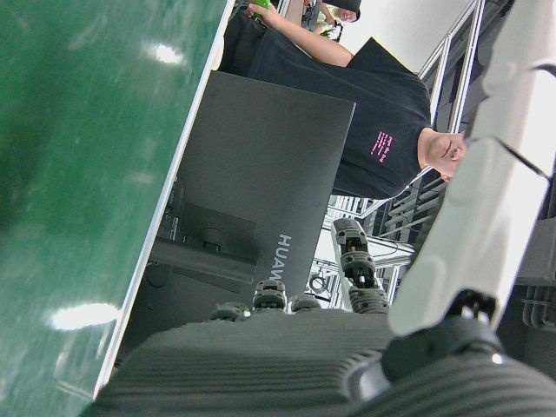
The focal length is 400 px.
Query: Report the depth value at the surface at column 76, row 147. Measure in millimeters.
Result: 146 mm
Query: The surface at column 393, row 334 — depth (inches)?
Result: 3.5 in
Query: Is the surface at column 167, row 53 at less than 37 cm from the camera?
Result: yes
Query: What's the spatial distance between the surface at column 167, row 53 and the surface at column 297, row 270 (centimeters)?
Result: 45.9 cm
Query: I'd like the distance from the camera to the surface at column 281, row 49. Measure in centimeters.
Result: 136.4 cm
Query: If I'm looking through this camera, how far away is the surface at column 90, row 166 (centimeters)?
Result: 16.1 cm
